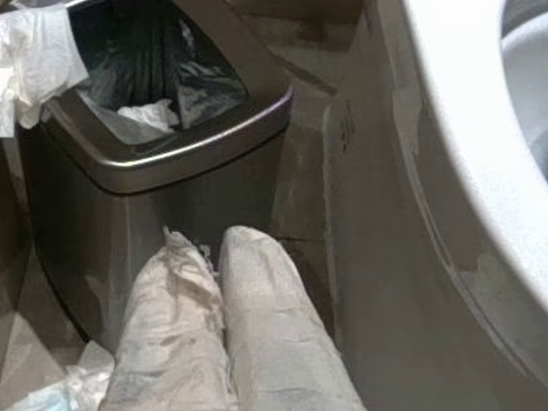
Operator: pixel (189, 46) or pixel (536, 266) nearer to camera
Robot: pixel (536, 266)
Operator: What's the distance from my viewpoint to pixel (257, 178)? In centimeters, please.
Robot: approximately 73.2 centimetres
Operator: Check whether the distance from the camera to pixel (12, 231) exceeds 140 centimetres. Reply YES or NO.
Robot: NO
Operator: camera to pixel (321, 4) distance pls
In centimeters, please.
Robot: approximately 121.5 centimetres
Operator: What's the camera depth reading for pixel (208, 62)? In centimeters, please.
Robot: approximately 77.2 centimetres
